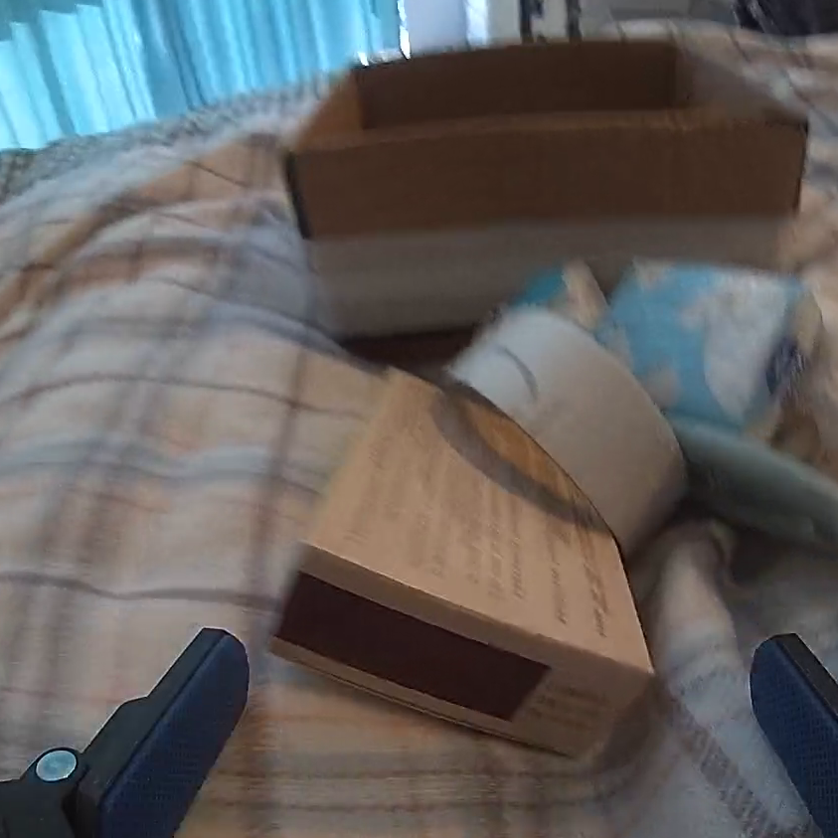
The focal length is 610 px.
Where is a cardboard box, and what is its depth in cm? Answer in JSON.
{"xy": [461, 587], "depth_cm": 10.9}
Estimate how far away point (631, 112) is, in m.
0.355
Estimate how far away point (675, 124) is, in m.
0.202
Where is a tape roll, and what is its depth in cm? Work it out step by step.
Location: (539, 368)
Edges: (548, 453), (629, 371)
Apparent size = √((629 - 548)² + (453 - 371)²) = 115 px
Physical size ≈ 2.9 cm
Depth = focal length · physical size / apparent size = 610 · 2.9 / 115 = 15.4 cm
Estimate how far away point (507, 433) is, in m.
0.162
